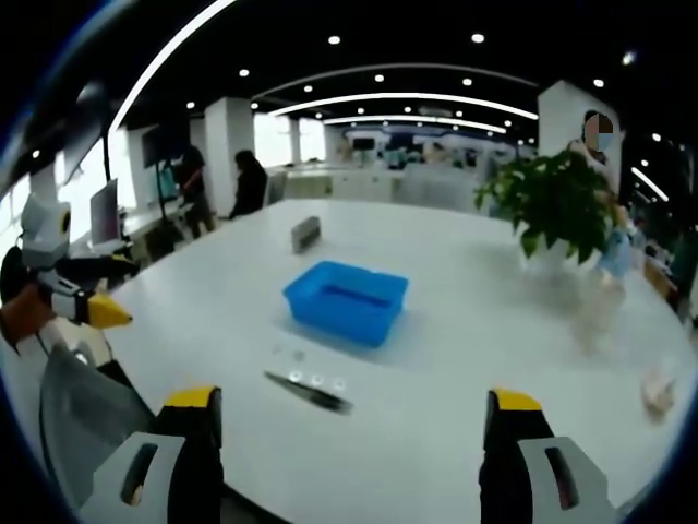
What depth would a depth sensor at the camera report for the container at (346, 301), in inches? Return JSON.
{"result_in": 16.0}
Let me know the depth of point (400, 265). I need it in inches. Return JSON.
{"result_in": 20.8}
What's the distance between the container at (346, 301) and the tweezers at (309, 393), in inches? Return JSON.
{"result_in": 7.4}
